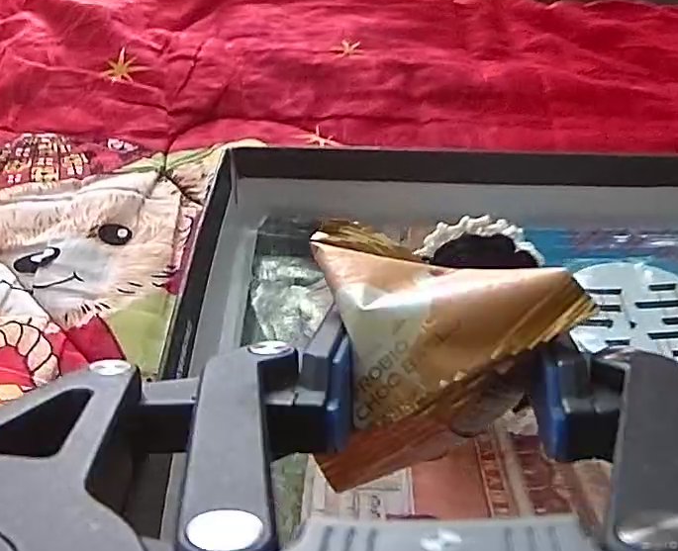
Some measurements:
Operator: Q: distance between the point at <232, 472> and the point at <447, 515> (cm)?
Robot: approx. 14.2 cm
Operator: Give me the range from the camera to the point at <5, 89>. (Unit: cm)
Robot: approx. 37.6 cm
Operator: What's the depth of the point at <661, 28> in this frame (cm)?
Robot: approx. 46.0 cm
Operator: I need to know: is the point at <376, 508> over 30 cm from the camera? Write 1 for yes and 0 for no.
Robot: 0
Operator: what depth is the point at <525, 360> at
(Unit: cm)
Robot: approx. 12.7 cm
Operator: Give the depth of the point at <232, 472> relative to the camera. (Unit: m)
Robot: approx. 0.076 m
